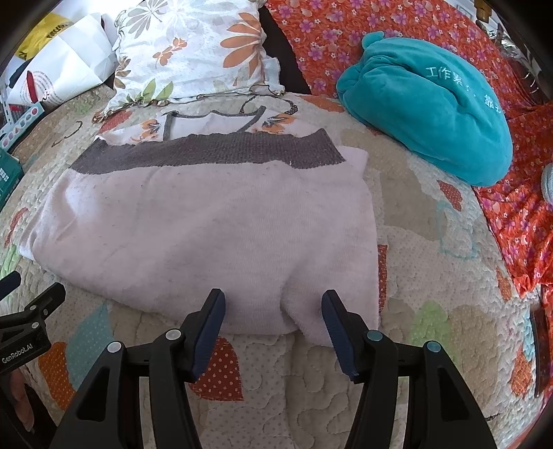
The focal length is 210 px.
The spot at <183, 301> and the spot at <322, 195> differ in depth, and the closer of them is the spot at <183, 301>.
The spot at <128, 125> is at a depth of 305 millimeters.
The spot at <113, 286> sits 119 millimeters from the camera.
